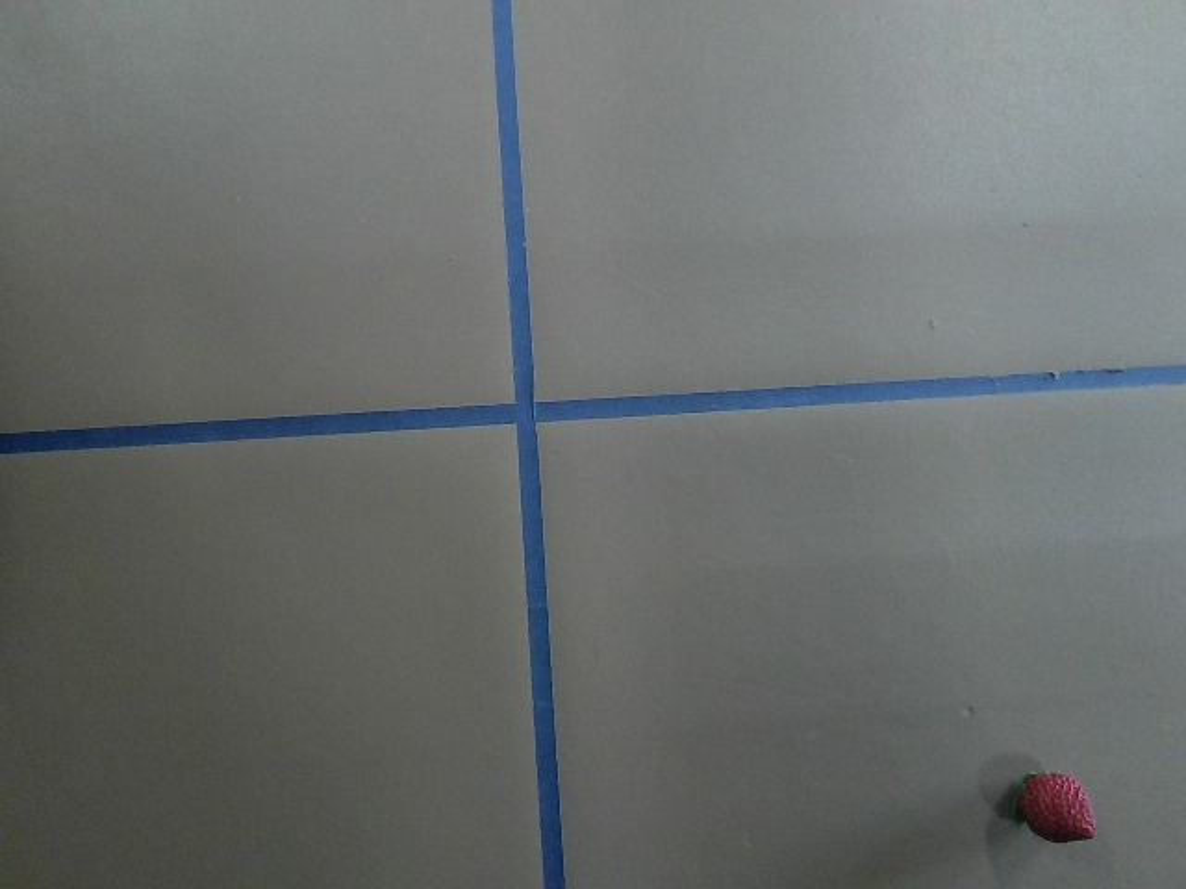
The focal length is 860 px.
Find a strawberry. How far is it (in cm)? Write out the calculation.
Position in the image: (1057, 806)
Endpoints: (1056, 775), (1056, 841)
Size in the image = 841 − 775 = 66 px
Physical size ≈ 2.9 cm
Distance = focal length × physical size ÷ size in the image = 860 × 2.9 ÷ 66 = 37.8 cm
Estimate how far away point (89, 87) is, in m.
0.419
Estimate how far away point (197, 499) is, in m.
0.409
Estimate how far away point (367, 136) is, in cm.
42.4
